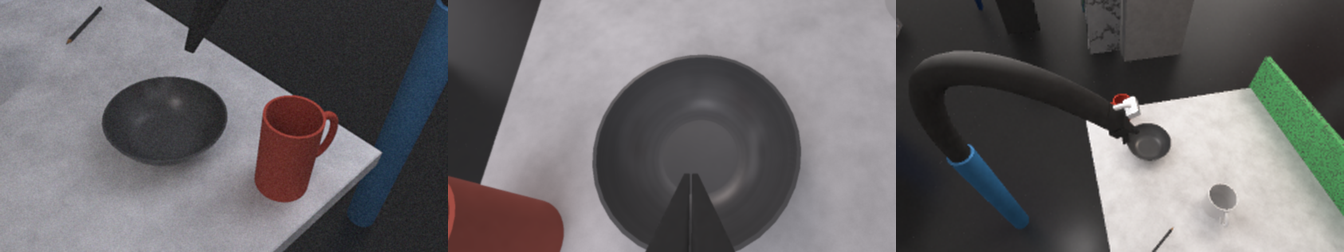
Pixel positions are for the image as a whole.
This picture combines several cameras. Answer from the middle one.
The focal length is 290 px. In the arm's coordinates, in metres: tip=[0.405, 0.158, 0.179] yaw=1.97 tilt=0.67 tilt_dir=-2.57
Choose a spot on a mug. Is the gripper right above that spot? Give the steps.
Mug: pixel (500, 231)
Where the gripper would land if lowered straight down: (709, 210)
Offset right in the picture ~ -0.123 m
Offset up in the picture ~ -0.016 m
Picture right, in the arm's axes = (cos(yaw), sin(yaw)) = (cos(1.97), sin(1.97)) = (-0.389, 0.921)
Picture up, in the arm's axes = (-sin(yaw), cos(yaw)) = (-0.921, -0.389)
Move = offset right * picture right + offset up * picture up = -0.123 * (-0.389, 0.921) + (-0.016) * (-0.921, -0.389) = (0.063, -0.107) m
Target = tip + move = (0.405, 0.158) + (0.063, -0.107) = (0.468, 0.051) m
Length of the move = sqrt(0.063**2 + (-0.107)**2) = 0.124 m
Lined up (within 0.02 m)? 0.124 >= 0.02, so no
